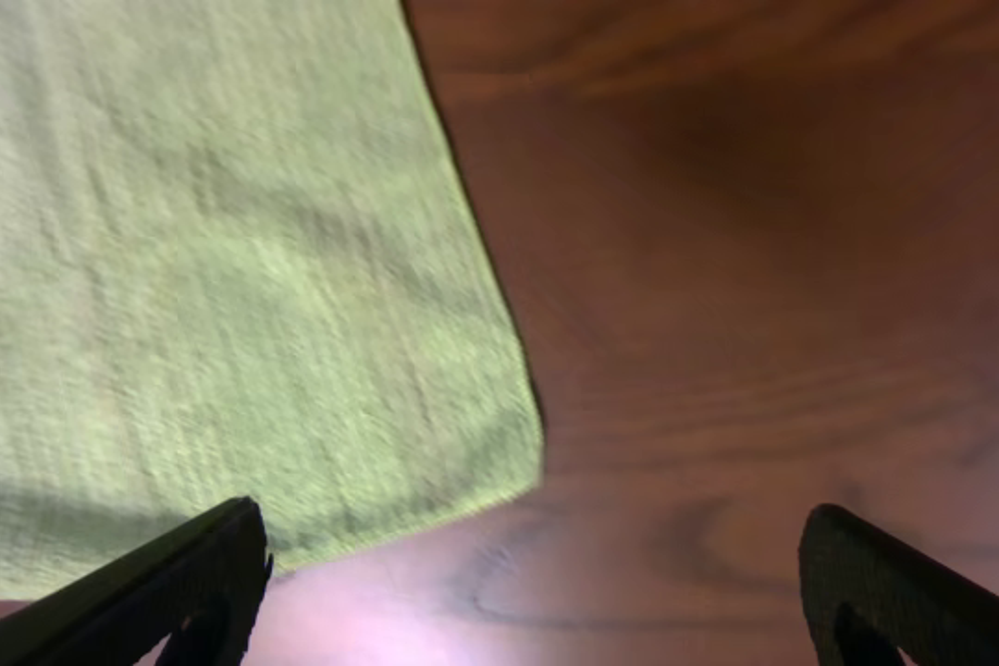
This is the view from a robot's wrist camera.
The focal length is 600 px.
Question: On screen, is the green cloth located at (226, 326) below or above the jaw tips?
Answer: Above.

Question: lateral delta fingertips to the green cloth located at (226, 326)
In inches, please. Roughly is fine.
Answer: 5 inches left.

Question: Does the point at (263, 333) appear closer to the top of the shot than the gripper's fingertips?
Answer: Yes.

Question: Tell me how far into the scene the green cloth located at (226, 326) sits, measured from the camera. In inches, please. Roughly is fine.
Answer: Roughly 10 inches.

